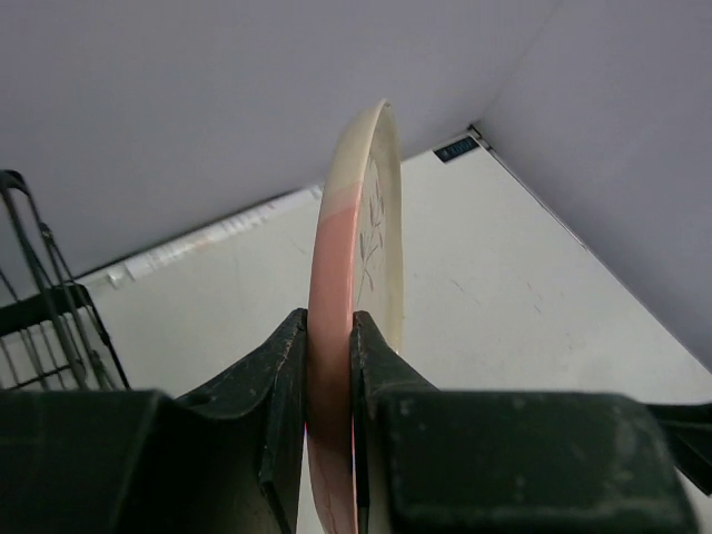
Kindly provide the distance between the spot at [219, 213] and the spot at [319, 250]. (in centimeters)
Roughly 50.5 cm in a straight line.
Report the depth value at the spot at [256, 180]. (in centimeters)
It's roughly 59.1 cm from the lens.
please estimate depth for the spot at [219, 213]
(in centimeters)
About 59.9 cm.
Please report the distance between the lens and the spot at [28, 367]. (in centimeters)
44.5 cm, roughly.
